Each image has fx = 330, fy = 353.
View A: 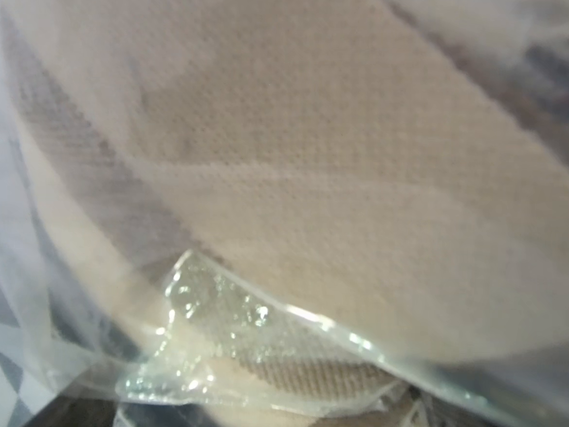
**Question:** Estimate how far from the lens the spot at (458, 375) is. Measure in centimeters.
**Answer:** 8.6 cm.

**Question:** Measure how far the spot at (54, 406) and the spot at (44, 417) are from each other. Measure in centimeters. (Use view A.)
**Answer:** 0.3 cm.

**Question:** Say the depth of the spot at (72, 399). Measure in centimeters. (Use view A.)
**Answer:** 7.7 cm.

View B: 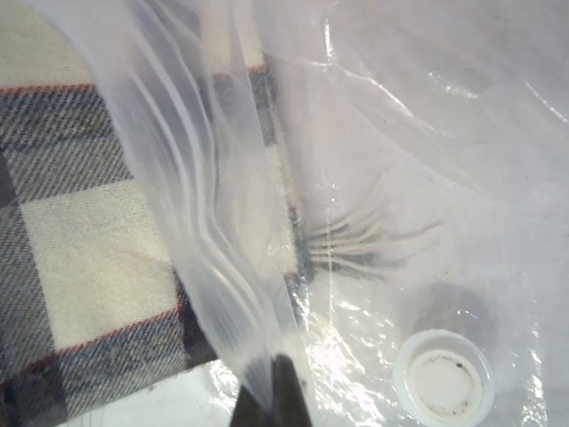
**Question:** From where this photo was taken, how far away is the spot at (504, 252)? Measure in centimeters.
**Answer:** 21.4 cm.

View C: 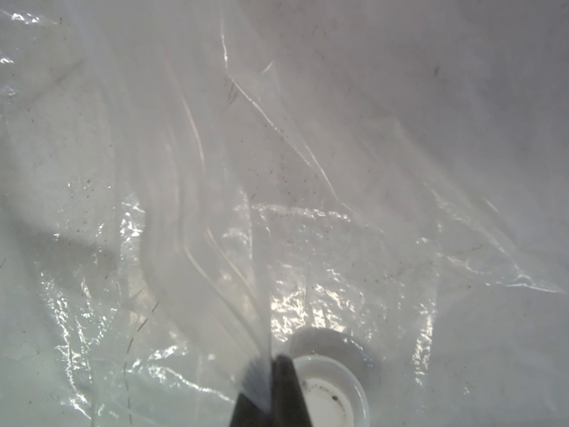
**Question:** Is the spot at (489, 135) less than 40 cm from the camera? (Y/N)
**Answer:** Y.

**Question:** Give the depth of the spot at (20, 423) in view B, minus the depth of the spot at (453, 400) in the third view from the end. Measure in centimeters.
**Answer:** 5.0 cm.

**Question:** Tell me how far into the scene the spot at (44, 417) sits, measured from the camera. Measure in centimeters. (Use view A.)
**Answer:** 7.1 cm.

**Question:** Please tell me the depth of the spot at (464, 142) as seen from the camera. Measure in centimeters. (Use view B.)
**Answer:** 21.4 cm.

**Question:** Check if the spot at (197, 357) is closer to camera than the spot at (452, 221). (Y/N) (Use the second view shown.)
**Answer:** Y.

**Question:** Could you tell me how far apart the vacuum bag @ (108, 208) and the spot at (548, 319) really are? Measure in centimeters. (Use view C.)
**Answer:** 24.9 cm.

